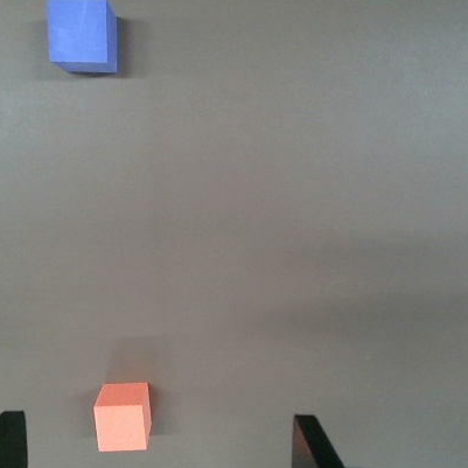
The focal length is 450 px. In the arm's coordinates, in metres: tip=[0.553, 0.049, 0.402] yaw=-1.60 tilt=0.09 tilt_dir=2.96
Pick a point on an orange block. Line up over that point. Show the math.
Orange block: at (121, 407)
Going straight down, the gripper lands at: (185, 240)
Gap right in the image ≈ -0.079 m
Gap up in the image ≈ -0.198 m
Image right, in the arm's axes = (cos(yaw), sin(yaw)) = (cos(-1.60), sin(-1.60)) = (-0.029, -1.000)
Image up, in the arm's axes = (-sin(yaw), cos(yaw)) = (1.000, -0.029)
Move = gap right × image right + gap up × image up = -0.079 × (-0.029, -1.000) + (-0.198) × (1.000, -0.029) = (-0.196, 0.085) m
Target = tip + move = (0.553, 0.049) + (-0.196, 0.085) = (0.357, 0.134) m
Distance to move = √((-0.196)² + 0.085²) = 0.214 m
Lined up already (within 0.02 m)? 0.214 ≥ 0.02, so no
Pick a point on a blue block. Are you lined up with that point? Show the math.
Blue block: at (82, 23)
Going straight down, the gripper lands at: (185, 240)
Gap right in the image ≈ -0.100 m
Gap up in the image ≈ 0.233 m
Image right, in the arm's axes = (cos(yaw), sin(yaw)) = (cos(-1.60), sin(-1.60)) = (-0.029, -1.000)
Image up, in the arm's axes = (-sin(yaw), cos(yaw)) = (1.000, -0.029)
Move = gap right × image right + gap up × image up = -0.100 × (-0.029, -1.000) + 0.233 × (1.000, -0.029) = (0.236, 0.093) m
Target = tip + move = (0.553, 0.049) + (0.236, 0.093) = (0.789, 0.142) m
Distance to move = √(0.236² + 0.093²) = 0.254 m
Lined up (within 0.02 m)? 0.254 ≥ 0.02, so no
